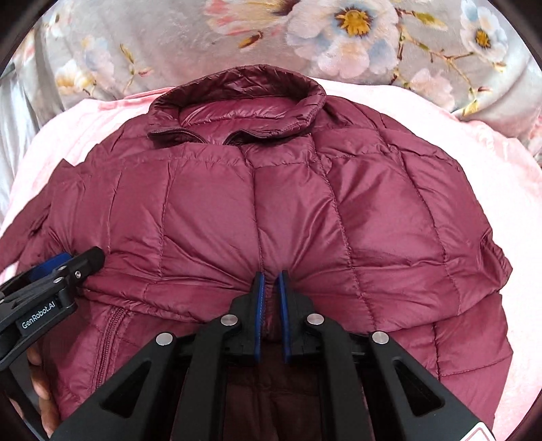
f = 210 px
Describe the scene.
A shiny maroon quilted jacket is folded on a pale pink surface, with floral-patterned fabric behind it. Dark gripper fingers with blue inner edges reach in from the bottom, and part of another black device and some fingers show at the lower left.
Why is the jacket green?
The jacket isn't green; it's maroon.
what's the real distance the point at (238,294) to the point at (215,283)
Give it in cm.
1.5
What is the true 3D distance from the point at (138,273) to the stand-up collar @ (237,102)? Give it in cm.
23.4
Say the depth of the point at (308,283). Give it in cm.
10.9
Checking: how far is the stand-up collar @ (237,102) from my camera right now? Give it in cm.
23.8
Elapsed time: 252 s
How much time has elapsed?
252 seconds
